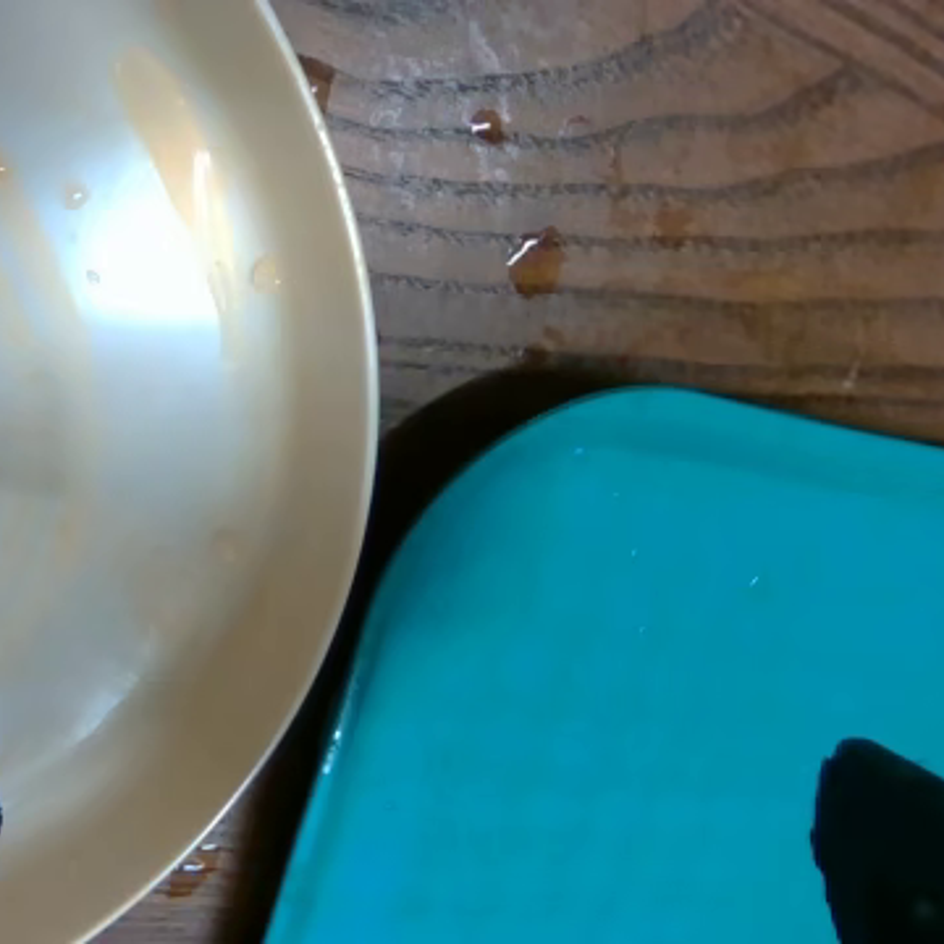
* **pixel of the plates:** x=153, y=394
